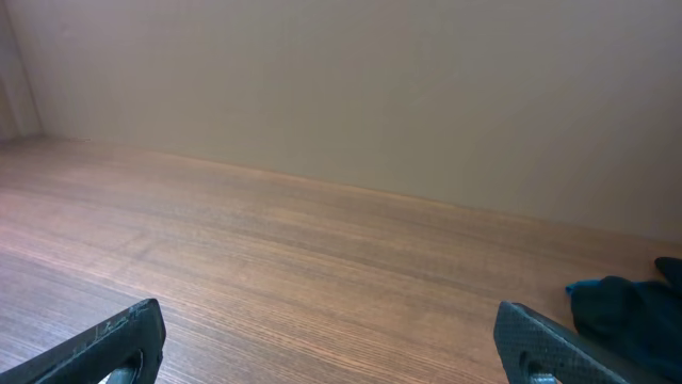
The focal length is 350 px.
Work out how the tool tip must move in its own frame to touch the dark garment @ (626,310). 28.4 centimetres to the right; 17.8 centimetres down; 18.9 centimetres forward
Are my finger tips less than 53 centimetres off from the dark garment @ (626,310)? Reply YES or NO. YES
